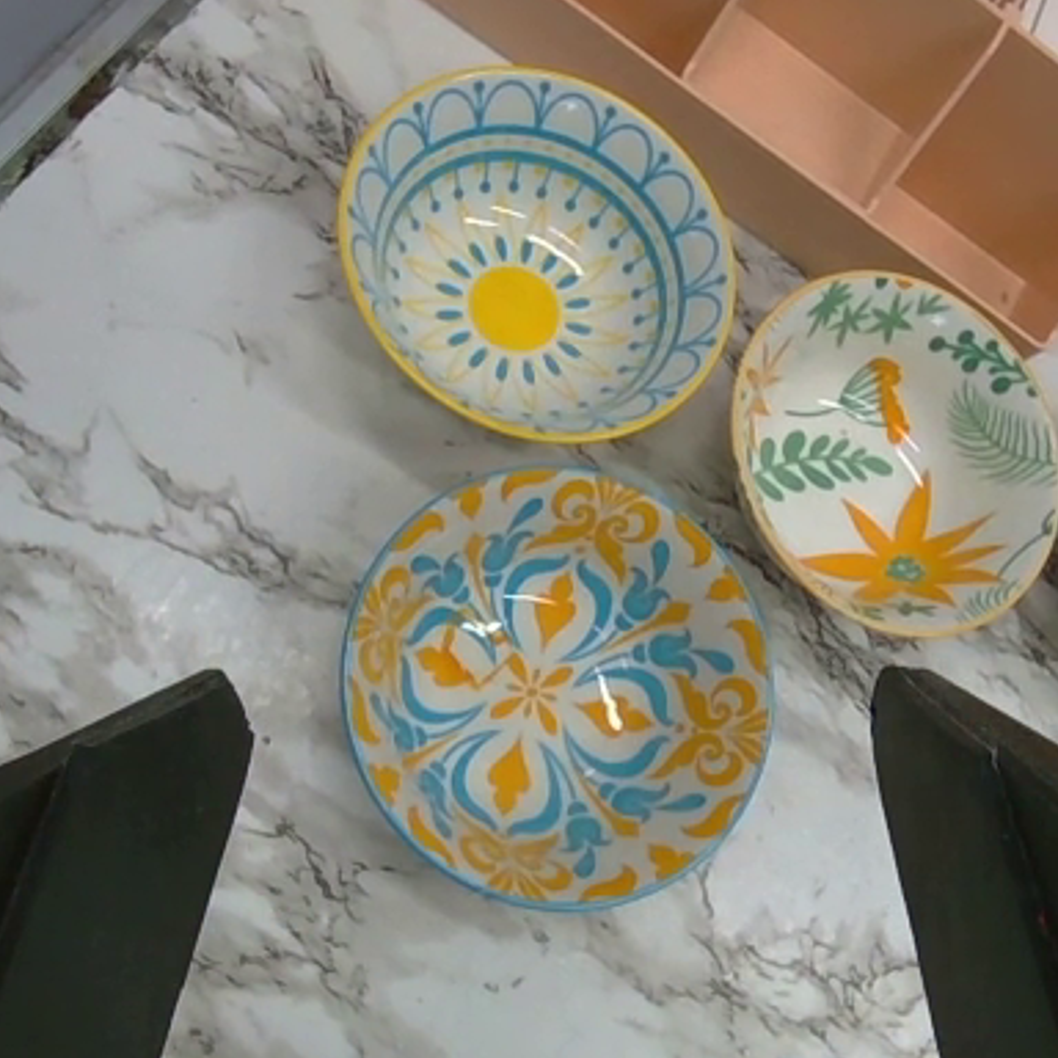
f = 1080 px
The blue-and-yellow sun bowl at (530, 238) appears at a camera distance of 0.37 m.
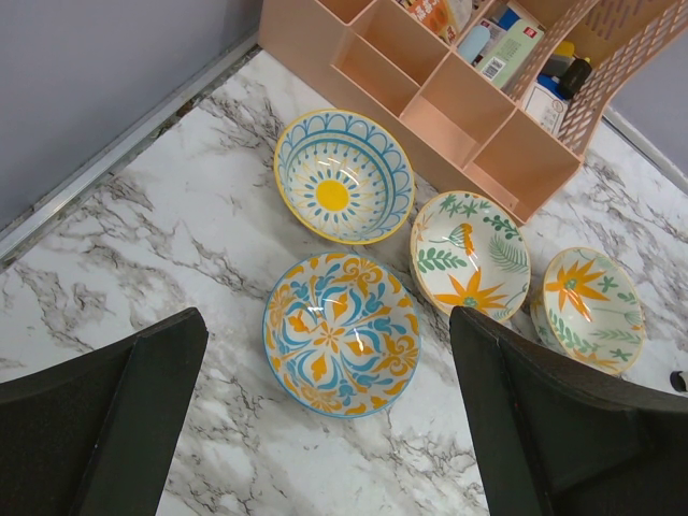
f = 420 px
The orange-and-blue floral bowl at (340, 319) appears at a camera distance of 0.36 m.
